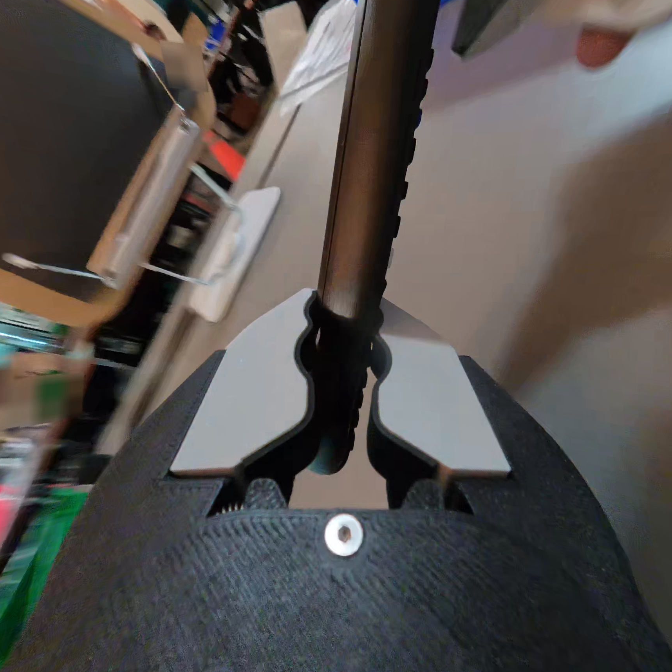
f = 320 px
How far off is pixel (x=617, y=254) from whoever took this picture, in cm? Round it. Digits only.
14
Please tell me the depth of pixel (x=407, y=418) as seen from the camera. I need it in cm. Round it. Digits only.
7
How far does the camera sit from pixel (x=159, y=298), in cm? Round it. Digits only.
224
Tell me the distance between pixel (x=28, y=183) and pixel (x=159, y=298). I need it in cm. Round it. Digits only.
210
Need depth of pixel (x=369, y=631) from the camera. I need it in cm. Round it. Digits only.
4
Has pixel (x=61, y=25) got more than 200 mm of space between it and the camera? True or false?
true
